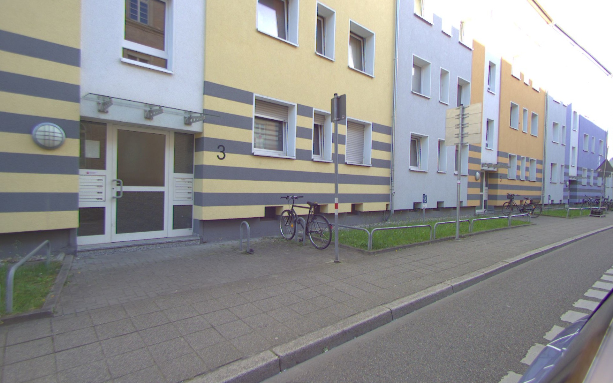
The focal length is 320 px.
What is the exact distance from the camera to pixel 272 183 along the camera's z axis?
7.68 metres

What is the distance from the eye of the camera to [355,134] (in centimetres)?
1011

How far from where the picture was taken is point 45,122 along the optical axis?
189 inches

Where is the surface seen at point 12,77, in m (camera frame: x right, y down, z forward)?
(-4.20, -1.54, 4.60)

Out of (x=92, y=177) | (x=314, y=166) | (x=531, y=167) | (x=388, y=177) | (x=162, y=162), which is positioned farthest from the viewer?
(x=531, y=167)

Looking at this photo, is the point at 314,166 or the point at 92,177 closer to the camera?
the point at 92,177

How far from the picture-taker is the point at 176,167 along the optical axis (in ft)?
21.5

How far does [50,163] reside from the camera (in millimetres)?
4881

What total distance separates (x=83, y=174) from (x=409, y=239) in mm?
6887

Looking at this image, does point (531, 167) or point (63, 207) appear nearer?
point (63, 207)

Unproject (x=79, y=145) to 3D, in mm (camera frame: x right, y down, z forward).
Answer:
(-3615, -657, 5131)

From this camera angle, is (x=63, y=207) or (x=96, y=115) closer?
(x=63, y=207)

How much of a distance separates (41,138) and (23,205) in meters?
0.98

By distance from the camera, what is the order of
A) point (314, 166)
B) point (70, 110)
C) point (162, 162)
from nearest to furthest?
point (70, 110), point (162, 162), point (314, 166)

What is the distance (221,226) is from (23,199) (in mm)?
3358

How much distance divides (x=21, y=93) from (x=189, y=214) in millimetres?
3361

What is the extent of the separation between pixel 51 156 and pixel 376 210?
8.70 meters

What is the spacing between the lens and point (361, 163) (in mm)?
9921

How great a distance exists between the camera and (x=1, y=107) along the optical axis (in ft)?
14.8

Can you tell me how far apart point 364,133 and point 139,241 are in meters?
7.24

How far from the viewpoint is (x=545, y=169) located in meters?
21.0

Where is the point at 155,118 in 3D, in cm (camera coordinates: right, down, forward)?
(-276, -125, 593)

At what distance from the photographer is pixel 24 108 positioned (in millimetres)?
4672
